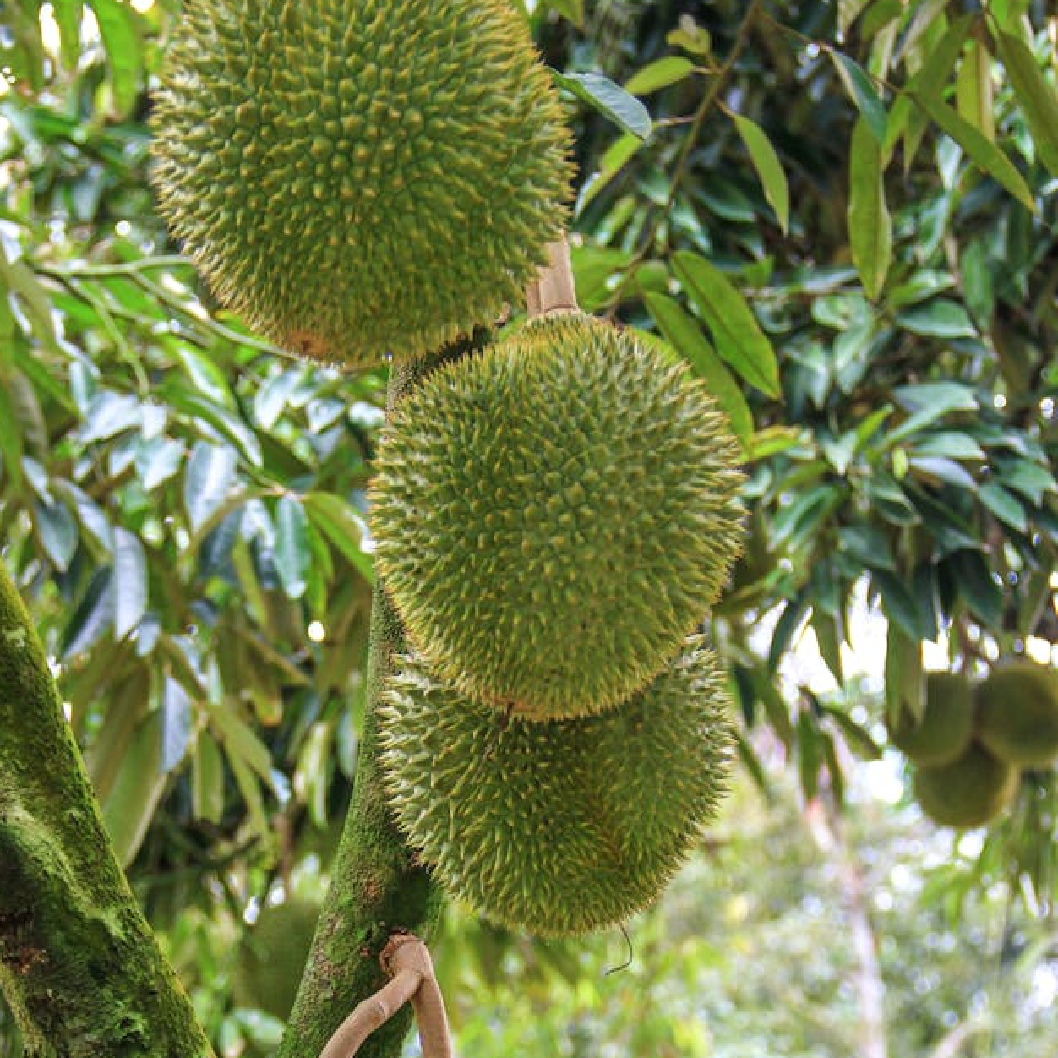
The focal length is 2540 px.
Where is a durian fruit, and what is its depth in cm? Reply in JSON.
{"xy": [359, 136], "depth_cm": 109.8}
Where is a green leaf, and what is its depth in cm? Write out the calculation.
Position in the image: (869, 210)
Opposite edges: (861, 117), (874, 299)
Size in the image = sqrt((874 - 861)^2 + (299 - 117)^2) = 182 px
Real size ≈ 11.0 cm
Distance = focal length * real size / size in the image = 2540 * 11.0 / 182 = 153.5 cm
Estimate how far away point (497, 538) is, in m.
1.15
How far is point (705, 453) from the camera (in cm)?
118.4
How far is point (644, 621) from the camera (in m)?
1.15
